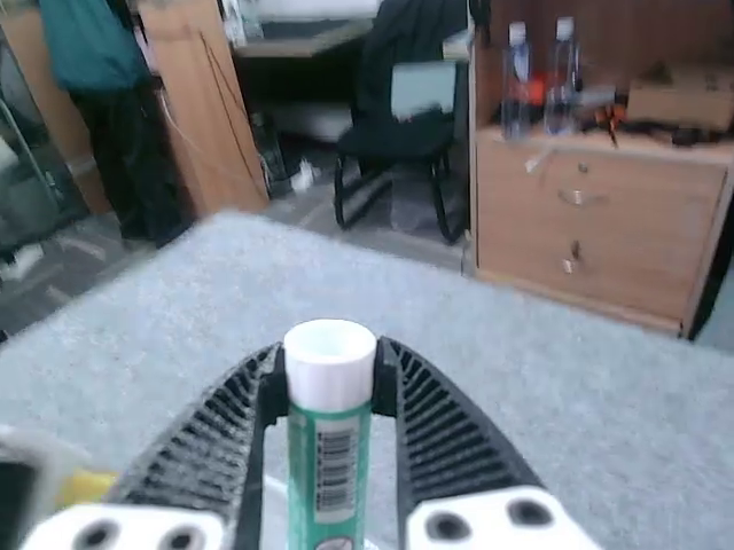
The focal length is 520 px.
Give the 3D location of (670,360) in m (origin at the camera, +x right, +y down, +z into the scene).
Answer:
(0.256, 0.073, 0.432)

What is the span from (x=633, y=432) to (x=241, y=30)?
2.251m

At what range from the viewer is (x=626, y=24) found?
112.4cm

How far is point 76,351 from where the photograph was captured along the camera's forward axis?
1.770ft

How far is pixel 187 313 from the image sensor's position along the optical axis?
0.565 m

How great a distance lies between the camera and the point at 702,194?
1.036m

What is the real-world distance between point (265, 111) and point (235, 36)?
360mm

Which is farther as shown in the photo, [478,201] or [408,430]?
[478,201]

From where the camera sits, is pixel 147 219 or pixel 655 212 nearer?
pixel 655 212

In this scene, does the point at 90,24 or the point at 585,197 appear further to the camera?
the point at 90,24

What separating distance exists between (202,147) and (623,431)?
1911 millimetres

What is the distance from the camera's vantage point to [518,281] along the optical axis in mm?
1413

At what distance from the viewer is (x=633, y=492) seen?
350 mm

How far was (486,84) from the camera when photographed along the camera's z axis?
1.294m

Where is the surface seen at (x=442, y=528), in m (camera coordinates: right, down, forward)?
(0.012, 0.037, 0.076)

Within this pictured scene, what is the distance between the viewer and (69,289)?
1.977m

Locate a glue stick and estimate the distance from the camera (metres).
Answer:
[327,460], 0.124 metres

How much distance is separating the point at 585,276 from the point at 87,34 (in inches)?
66.32
